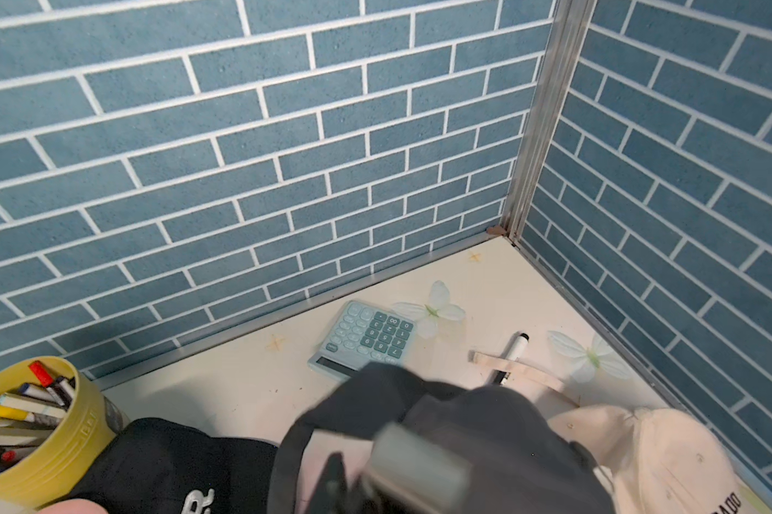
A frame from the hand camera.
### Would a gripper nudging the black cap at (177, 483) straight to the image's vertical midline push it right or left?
right

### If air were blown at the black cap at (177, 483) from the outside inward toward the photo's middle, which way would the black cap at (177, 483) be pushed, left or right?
right

